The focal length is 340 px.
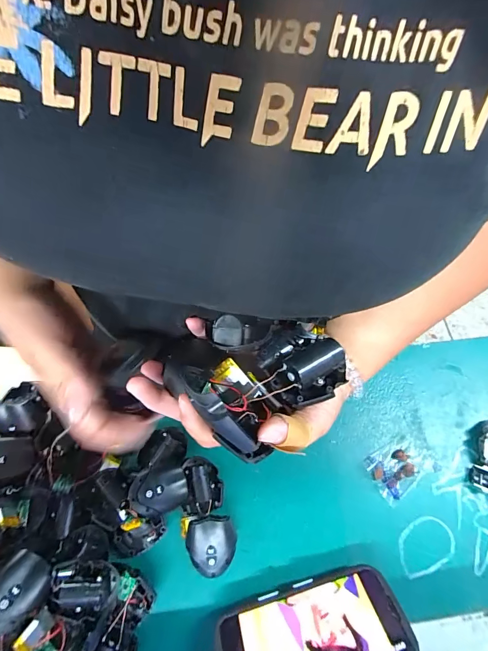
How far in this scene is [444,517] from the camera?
40.1 centimetres

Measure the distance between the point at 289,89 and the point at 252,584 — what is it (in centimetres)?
43.8

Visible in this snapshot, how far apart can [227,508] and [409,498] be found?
0.711 feet

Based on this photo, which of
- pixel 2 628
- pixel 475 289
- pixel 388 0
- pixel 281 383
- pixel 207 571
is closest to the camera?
pixel 388 0

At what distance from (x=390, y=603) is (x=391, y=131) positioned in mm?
406

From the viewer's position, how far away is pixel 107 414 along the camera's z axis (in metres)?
0.268

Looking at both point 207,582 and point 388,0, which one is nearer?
point 388,0

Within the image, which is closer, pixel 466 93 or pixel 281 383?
pixel 466 93

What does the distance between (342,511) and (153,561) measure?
8.64 inches

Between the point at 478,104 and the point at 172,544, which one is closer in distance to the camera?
the point at 478,104

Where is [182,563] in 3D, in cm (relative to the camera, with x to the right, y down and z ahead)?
(-6.8, 26.4, 38.2)

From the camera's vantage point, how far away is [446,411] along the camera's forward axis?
0.453 metres

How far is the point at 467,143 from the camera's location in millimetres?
117

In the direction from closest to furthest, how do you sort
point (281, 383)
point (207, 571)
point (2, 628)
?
point (281, 383)
point (2, 628)
point (207, 571)

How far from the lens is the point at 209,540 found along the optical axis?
36.5cm

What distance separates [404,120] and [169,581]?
0.451m

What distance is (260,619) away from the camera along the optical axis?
0.333 m

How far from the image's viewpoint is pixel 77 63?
0.111 meters

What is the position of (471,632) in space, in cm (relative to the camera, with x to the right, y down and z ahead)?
(23.8, 32.0, 36.1)

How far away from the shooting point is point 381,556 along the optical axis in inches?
15.04

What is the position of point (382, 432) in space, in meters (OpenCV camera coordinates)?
(0.177, 0.137, 0.439)

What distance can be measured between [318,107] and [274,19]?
2.6cm

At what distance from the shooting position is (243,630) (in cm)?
32.7
